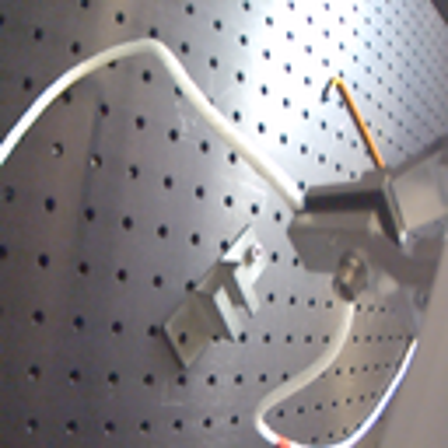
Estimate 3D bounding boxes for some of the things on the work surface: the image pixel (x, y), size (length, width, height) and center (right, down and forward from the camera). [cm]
1. metal bracket: [211, 306], [8.9, 3.3, 2.8], [0.3, 3.9, 25.3] cm

